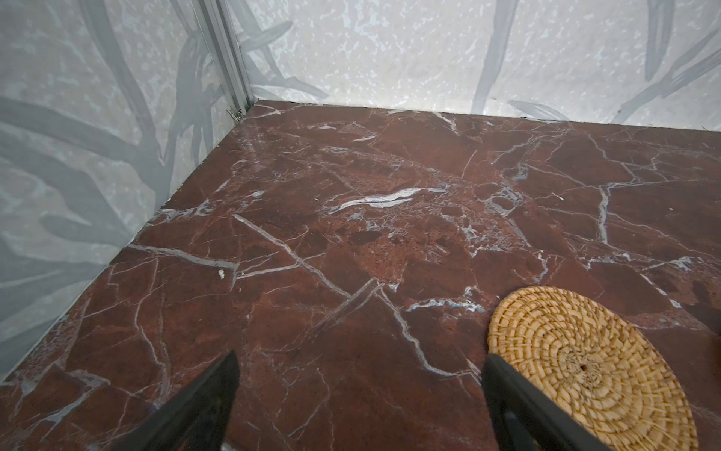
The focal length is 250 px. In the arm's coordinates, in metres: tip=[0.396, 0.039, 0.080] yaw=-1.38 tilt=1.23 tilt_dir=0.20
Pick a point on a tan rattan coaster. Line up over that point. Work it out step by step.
Tan rattan coaster: pixel (584, 356)
Going straight down, the gripper lands at: (359, 412)
Error right in the image ≈ 0.141 m
Error up in the image ≈ 0.025 m
Image right, in the arm's axes = (cos(yaw), sin(yaw)) = (cos(-1.38), sin(-1.38)) = (0.190, -0.982)
Image up, in the arm's axes = (-sin(yaw), cos(yaw)) = (0.982, 0.190)
Move = error right × image right + error up × image up = 0.141 × (0.190, -0.982) + 0.025 × (0.982, 0.190) = (0.051, -0.134) m
Goal = tip + move = (0.396, 0.039) + (0.051, -0.134) = (0.447, -0.095) m
Distance to move = √(0.051² + (-0.134)²) = 0.143 m
Already lined up (within 0.02 m)? 0.143 ≥ 0.02, so no
